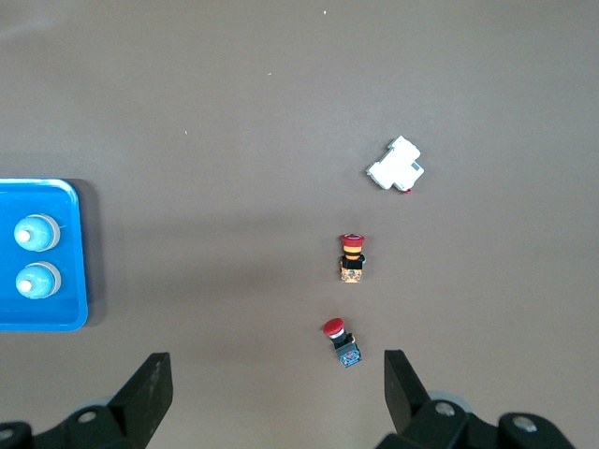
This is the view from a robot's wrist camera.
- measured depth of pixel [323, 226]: 61.8 centimeters
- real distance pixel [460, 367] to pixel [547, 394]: 16.8 centimeters
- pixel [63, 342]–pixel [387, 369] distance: 71.7 centimeters
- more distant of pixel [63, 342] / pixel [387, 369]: pixel [63, 342]
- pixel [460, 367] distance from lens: 64.8 centimeters
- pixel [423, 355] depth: 64.7 centimeters
